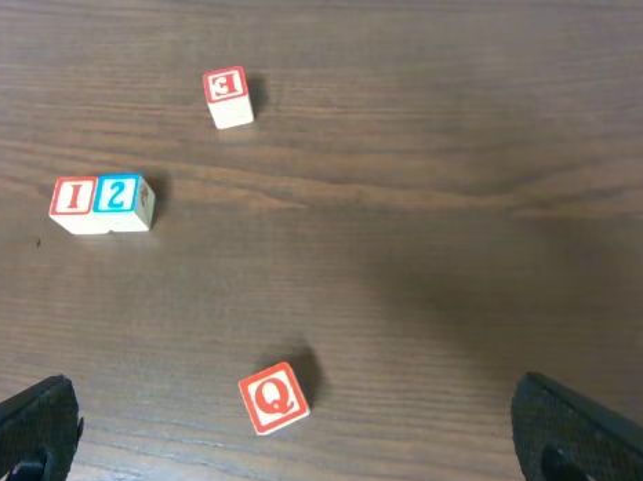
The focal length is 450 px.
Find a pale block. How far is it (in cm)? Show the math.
Position in the image: (124, 195)
Opposite edges: (94, 202), (153, 202)
Span in pixels = 153 - 94 = 59 px
Real span ~ 3.9 cm
Depth = focal length * real span / span in pixels = 450 * 3.9 / 59 = 29.7 cm
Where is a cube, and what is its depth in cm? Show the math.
Position in the image: (226, 90)
Opposite edges: (222, 69), (233, 125)
Span in pixels = sqrt((233 - 222)**2 + (125 - 69)**2) = 57 px
Real span ~ 4.1 cm
Depth = focal length * real span / span in pixels = 450 * 4.1 / 57 = 32.4 cm
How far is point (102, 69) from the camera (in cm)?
38.5
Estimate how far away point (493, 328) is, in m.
0.27
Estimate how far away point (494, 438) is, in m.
0.25
